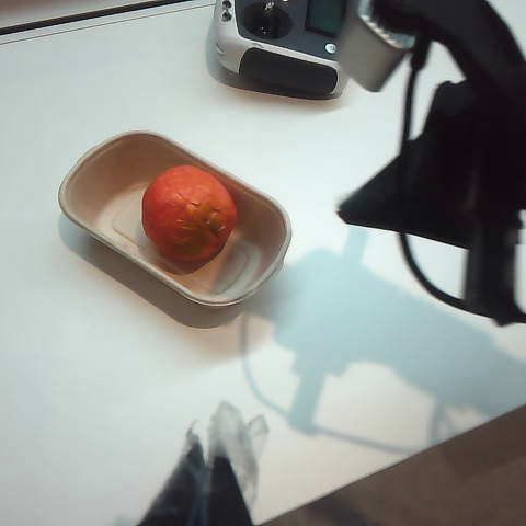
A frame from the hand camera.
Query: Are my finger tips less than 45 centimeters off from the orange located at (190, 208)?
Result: yes
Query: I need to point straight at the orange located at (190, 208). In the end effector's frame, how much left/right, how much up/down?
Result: left: 4.1 centimeters / down: 6.5 centimeters
